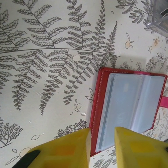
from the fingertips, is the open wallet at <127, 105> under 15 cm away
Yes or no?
yes

